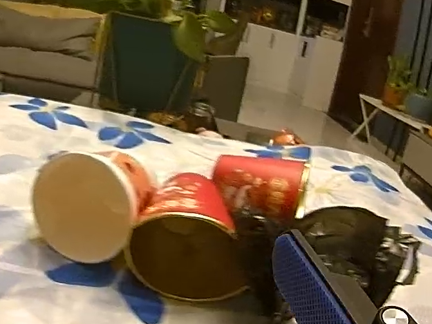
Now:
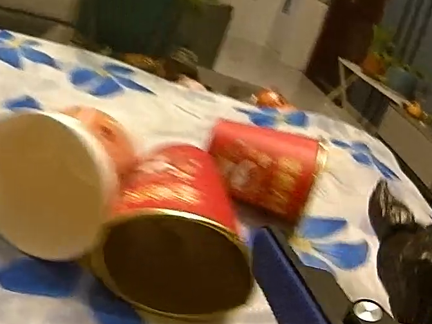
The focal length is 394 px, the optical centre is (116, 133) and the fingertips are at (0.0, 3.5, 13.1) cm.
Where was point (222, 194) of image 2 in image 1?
[216, 204]
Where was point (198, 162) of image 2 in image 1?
[199, 183]
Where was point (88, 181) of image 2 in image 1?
[119, 210]
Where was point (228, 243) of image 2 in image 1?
[225, 235]
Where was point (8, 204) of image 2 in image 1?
[56, 225]
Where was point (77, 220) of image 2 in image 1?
[111, 235]
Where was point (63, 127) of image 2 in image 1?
[96, 161]
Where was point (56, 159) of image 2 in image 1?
[92, 190]
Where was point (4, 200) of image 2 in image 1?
[53, 223]
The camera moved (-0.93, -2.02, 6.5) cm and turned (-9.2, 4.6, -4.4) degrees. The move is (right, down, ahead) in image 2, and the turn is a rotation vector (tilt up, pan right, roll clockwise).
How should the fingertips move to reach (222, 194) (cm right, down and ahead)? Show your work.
In image 1: (216, 204)
Lens distortion: small
Without the rotation = (216, 204) rotated by (9.2, -4.6, 4.4) degrees = (178, 145)
Disparity in y = 145 - 194 = -49 px
Pixels from centre = 145 - 133 = 12 px
Depth = (focal length * move down - pixels from centre * move ahead) / disparity = (394 * (-2.02) - 12 * 6.5) / (-49) = (-795.88 - 78) / (-49) = -873.88 / (-49) = 17.8 cm
Right of the camera ≈ 5.0 cm
Down from the camera ≈ 2.9 cm
From the fingertips = (right, down, depth) - fingertips = (5.0, 2.9, 17.8) - (0.0, 3.5, 13.1) = (5.0, -0.6, 4.7) cm
Between the fingers? no
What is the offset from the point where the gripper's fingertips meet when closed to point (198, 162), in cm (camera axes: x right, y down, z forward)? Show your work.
In image 1: (199, 183)
Lens distortion: small
Without the rotation = (199, 183) rotated by (9.2, -4.6, 4.4) degrees = (164, 124)
Disparity in y = 124 - 162 = -38 px
Pixels from centre = 124 - 133 = -9 px
Depth = (focal length * move down - pixels from centre * move ahead) / disparity = (394 * (-2.02) - (-9) * 6.5) / (-38) = (-795.88 - (-58.5)) / (-38) = -737.38 / (-38) = 19.4 cm
Right of the camera = (x - centre x) * depth / focal length = (198 - 116) * 19.4 / 394 = 4.0 cm
Down from the camera = (y - centre y) * depth / focal length = (162 - 133) * 19.4 / 394 = 1.4 cm
From the fingertips = (right, down, depth) - fingertips = (4.0, 1.4, 19.4) - (0.0, 3.5, 13.1) = (4.0, -2.1, 6.3) cm
Between the fingers? no
